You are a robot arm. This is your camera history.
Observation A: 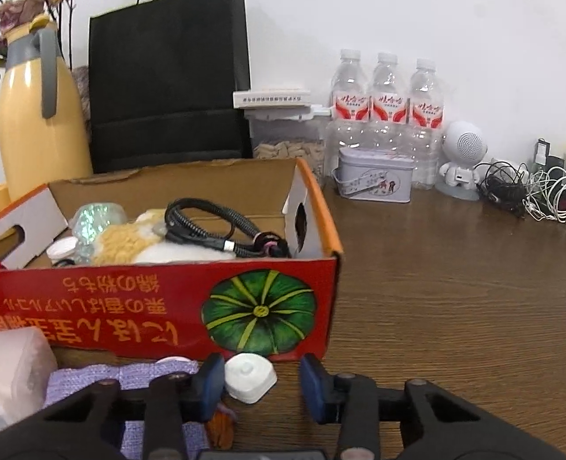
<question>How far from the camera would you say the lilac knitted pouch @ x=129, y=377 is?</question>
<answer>14.2 centimetres</answer>
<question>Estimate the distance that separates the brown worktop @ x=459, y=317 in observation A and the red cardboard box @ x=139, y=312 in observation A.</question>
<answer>22.2 centimetres</answer>
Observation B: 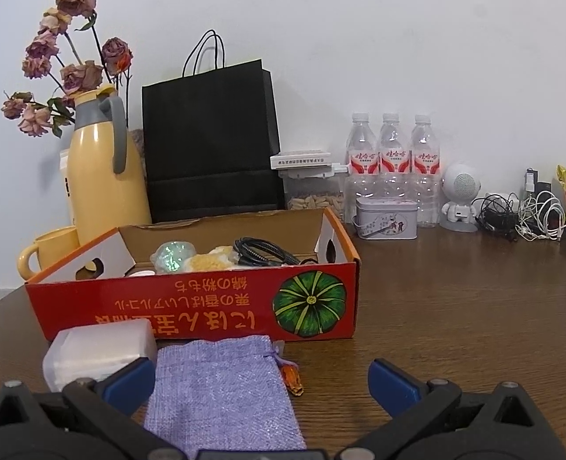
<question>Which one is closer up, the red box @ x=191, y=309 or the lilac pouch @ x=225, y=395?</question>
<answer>The lilac pouch</answer>
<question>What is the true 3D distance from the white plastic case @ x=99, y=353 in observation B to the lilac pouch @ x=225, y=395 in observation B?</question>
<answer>9.6 centimetres</answer>
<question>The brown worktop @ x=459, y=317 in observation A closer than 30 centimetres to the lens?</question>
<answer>Yes</answer>
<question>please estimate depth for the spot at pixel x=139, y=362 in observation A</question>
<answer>17.4 centimetres</answer>
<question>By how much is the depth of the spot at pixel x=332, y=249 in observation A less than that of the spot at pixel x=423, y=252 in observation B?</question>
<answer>32.3 centimetres</answer>
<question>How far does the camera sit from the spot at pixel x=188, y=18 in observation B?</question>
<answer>61.6 centimetres</answer>
